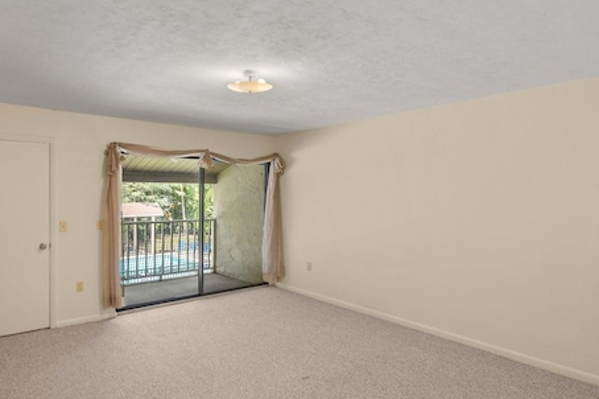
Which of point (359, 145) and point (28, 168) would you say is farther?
point (359, 145)

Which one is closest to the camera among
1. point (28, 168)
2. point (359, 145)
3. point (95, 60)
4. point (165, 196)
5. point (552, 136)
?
point (95, 60)

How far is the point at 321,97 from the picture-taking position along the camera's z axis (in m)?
3.51

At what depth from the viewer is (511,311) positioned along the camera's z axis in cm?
335

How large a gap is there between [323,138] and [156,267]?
349 cm

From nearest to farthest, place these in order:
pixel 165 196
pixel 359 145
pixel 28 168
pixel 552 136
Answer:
pixel 552 136, pixel 28 168, pixel 359 145, pixel 165 196

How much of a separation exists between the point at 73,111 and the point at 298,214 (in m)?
2.93

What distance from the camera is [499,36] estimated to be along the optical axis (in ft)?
7.04

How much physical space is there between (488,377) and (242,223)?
443 centimetres

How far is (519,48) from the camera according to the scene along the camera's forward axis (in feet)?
7.63

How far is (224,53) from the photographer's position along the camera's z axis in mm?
2404

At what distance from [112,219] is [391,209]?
304 centimetres

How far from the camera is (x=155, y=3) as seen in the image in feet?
5.88

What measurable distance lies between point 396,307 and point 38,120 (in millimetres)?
4111

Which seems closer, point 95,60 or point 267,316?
point 95,60

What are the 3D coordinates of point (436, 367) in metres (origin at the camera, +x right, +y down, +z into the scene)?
(1.08, 1.33, 3.16)

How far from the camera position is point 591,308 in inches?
114

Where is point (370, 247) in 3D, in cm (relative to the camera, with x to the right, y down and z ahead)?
(81, 55, 456)

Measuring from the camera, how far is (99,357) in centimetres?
336

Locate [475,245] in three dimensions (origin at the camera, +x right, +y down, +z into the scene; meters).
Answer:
(1.59, 0.41, 3.59)

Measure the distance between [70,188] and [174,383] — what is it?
245cm

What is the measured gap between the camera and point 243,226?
21.7 feet

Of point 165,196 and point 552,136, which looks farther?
point 165,196
